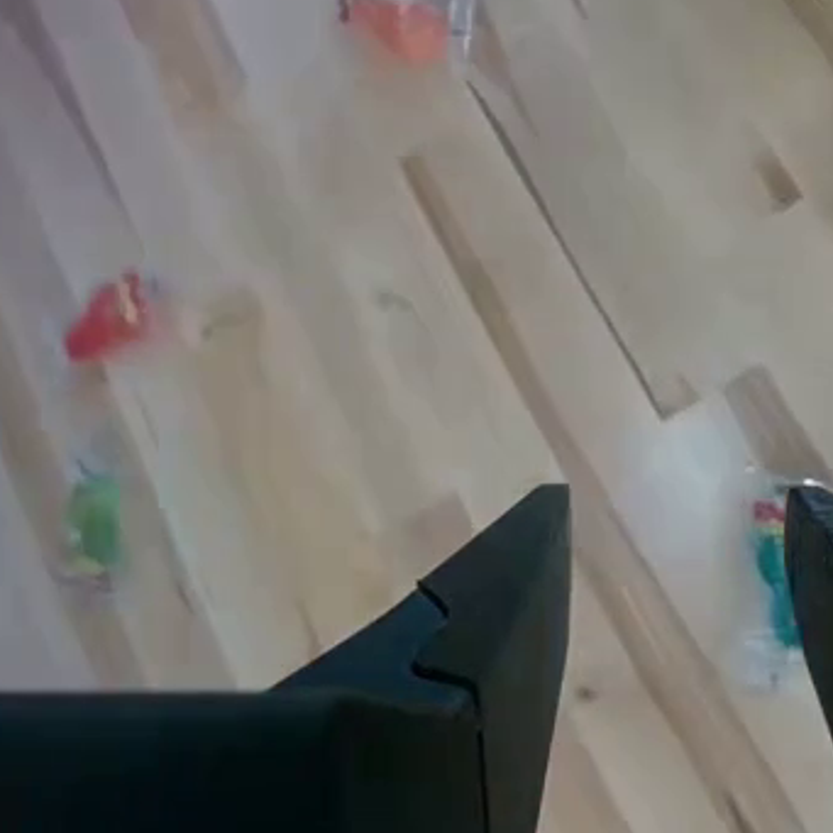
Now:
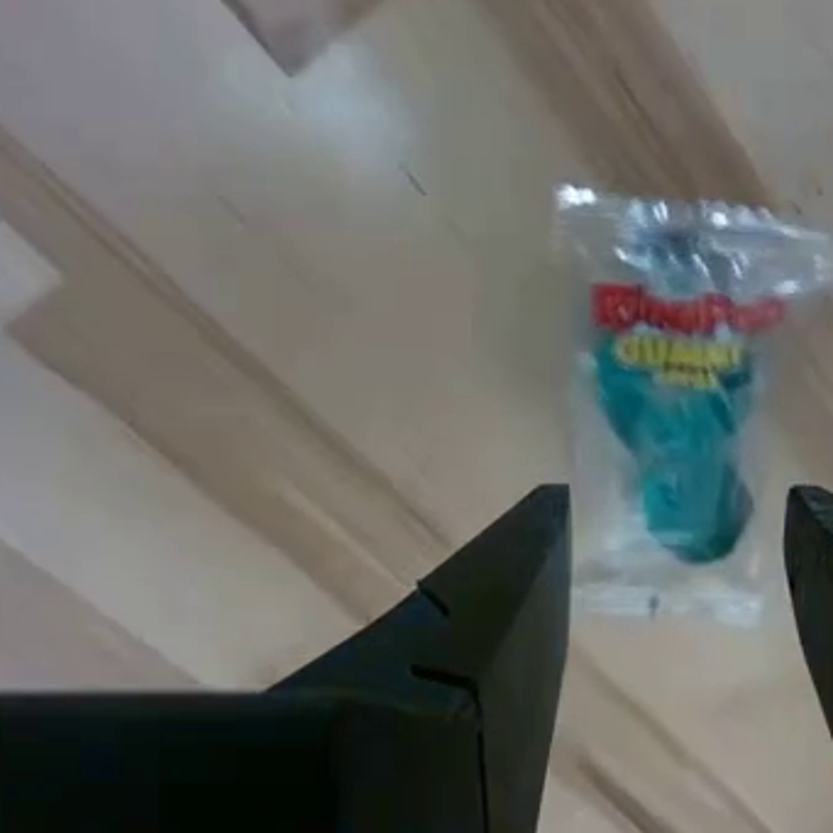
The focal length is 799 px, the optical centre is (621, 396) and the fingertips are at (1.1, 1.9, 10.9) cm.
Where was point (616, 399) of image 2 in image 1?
[763, 552]
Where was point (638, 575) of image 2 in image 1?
[767, 658]
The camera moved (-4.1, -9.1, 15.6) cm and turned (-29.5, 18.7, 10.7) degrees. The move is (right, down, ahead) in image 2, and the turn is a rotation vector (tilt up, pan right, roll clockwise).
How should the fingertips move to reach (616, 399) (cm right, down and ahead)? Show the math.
In image 1: (763, 552)
Lens distortion: small
Without the rotation = (763, 552) rotated by (29.5, -18.7, -10.7) degrees = (483, 123)
Disparity in y = 123 - 399 = -276 px
Pixels from centre = 123 - 396 = -273 px
Depth = (focal length × move down - pixels from centre × move ahead) / disparity = (799 × (-9.1) - (-273) × 15.6) / (-276) = (-7270.9 - (-4258.8)) / (-276) = -3012.1 / (-276) = 10.9 cm
Right of the camera = (x - centre x) × depth / focal length = (616 - 621) × 10.9 / 799 = -0.1 cm
Down from the camera = (y - centre y) × depth / focal length = (399 - 396) × 10.9 / 799 = 0.0 cm
Offset = (right, down, depth) - fingertips = (-0.1, 0.0, 10.9) - (1.1, 1.9, 10.9) = (-1.2, -1.9, 0.0) cm
If I closed now, would that point be between the fingertips? maybe
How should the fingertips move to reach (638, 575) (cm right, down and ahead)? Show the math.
In image 1: (767, 658)
Lens distortion: small
Without the rotation = (767, 658) rotated by (29.5, -18.7, -10.7) degrees = (505, 228)
Disparity in y = 228 - 575 = -347 px
Pixels from centre = 228 - 396 = -168 px
Depth = (focal length × move down - pixels from centre × move ahead) / disparity = (799 × (-9.1) - (-168) × 15.6) / (-347) = (-7270.9 - (-2620.8)) / (-347) = -4650.1 / (-347) = 13.4 cm
Right of the camera = (x - centre x) × depth / focal length = (638 - 621) × 13.4 / 799 = 0.3 cm
Down from the camera = (y - centre y) × depth / focal length = (575 - 396) × 13.4 / 799 = 3.0 cm
Offset = (right, down, depth) - fingertips = (0.3, 3.0, 13.4) - (1.1, 1.9, 10.9) = (-0.8, 1.1, 2.5) cm
If I closed now, would that point be between the fingertips? no
